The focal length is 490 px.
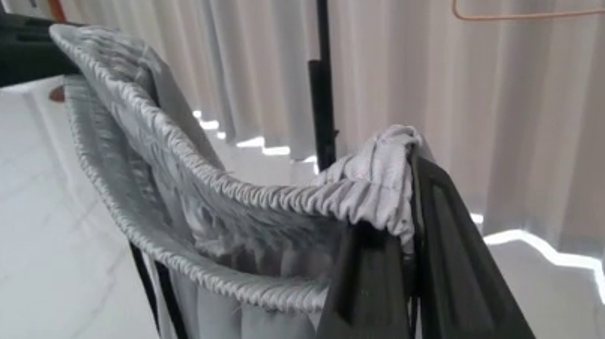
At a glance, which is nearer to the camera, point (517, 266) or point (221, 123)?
point (517, 266)

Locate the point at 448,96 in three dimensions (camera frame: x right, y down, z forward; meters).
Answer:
(0.468, -0.235, 1.531)

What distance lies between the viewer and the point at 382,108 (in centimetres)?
173.6

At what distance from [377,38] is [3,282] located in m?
1.476

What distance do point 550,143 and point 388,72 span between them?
0.577 metres

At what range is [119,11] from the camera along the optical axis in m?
2.736

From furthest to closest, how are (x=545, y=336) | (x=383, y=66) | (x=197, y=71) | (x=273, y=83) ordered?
(x=197, y=71)
(x=273, y=83)
(x=383, y=66)
(x=545, y=336)

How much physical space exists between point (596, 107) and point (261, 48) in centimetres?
131.3

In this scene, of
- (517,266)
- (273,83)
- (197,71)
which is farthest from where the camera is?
(197,71)

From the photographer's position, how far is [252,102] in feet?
7.453

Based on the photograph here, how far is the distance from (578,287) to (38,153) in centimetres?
242.9

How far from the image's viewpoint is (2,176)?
2352 mm

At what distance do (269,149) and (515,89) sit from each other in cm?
120.5

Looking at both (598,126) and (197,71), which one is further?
(197,71)

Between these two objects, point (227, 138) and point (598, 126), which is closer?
point (598, 126)

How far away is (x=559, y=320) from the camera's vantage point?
1228mm

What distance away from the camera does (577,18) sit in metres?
1.157

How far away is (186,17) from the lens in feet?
7.770

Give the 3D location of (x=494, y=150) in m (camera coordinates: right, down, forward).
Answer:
(0.585, -0.059, 1.432)

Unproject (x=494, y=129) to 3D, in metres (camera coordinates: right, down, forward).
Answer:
(0.577, -0.121, 1.413)

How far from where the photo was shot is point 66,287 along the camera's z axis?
5.296ft

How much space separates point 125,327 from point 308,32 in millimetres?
1159

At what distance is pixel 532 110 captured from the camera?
1339 millimetres
